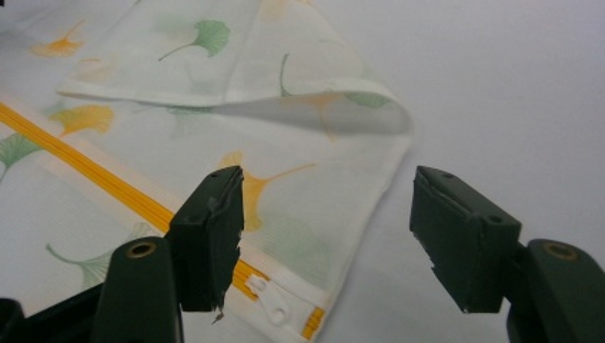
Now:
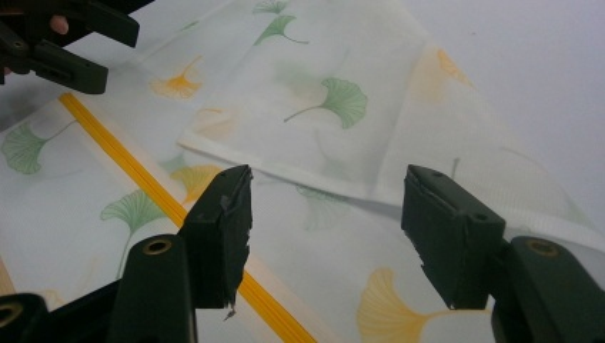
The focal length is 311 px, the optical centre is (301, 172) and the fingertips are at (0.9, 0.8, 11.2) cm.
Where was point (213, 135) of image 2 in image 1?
[92, 80]
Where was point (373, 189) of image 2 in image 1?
[225, 94]
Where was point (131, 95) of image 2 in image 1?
[11, 58]
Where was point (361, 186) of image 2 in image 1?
[220, 96]
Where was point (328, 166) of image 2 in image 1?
[194, 87]
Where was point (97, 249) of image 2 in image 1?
out of view
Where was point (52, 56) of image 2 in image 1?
out of view
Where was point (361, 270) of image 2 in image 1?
[216, 158]
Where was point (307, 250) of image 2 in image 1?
[173, 153]
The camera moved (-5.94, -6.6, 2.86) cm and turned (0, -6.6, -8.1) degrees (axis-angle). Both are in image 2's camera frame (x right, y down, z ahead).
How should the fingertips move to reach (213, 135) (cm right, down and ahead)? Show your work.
Same point in image 1: (92, 80)
Lens distortion: small
With the camera's turn undone = (92, 80) rotated by (0, 6.6, 8.1) degrees = (154, 62)
Shift in y = 62 - 135 = -73 px
Pixels from centre = 62 - 172 = -110 px
Depth = (focal length · move down - pixels from centre · move ahead) / shift = (311 · (-6.6) - (-110) · 2.86) / (-73) = (-2052.6 - (-314.6)) / (-73) = -1738 / (-73) = 23.8 cm
Right of the camera = (x - centre x) · depth / focal length = (213 - 301) · 23.8 / 311 = -6.7 cm
Down from the camera = (y - centre y) · depth / focal length = (135 - 172) · 23.8 / 311 = -2.8 cm
Offset = (right, down, depth) - fingertips = (-6.7, -2.8, 23.8) - (0.9, 0.8, 11.2) = (-7.6, -3.6, 12.6) cm
Is that point where the fingertips would close? no
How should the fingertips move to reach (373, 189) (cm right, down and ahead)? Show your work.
Same point in image 1: (225, 94)
Lens distortion: small
With the camera's turn undone = (225, 94) rotated by (0, 6.6, 8.1) degrees = (273, 88)
Shift in y = 88 - 189 = -101 px
Pixels from centre = 88 - 172 = -84 px
Depth = (focal length · move down - pixels from centre · move ahead) / shift = (311 · (-6.6) - (-84) · 2.86) / (-101) = (-2052.6 - (-240.24)) / (-101) = -1812.36 / (-101) = 17.9 cm
Right of the camera = (x - centre x) · depth / focal length = (373 - 301) · 17.9 / 311 = 4.1 cm
Down from the camera = (y - centre y) · depth / focal length = (189 - 172) · 17.9 / 311 = 1.0 cm
Offset = (right, down, depth) - fingertips = (4.1, 1.0, 17.9) - (0.9, 0.8, 11.2) = (3.2, 0.2, 6.7) cm
Is that point where the fingertips would close? no
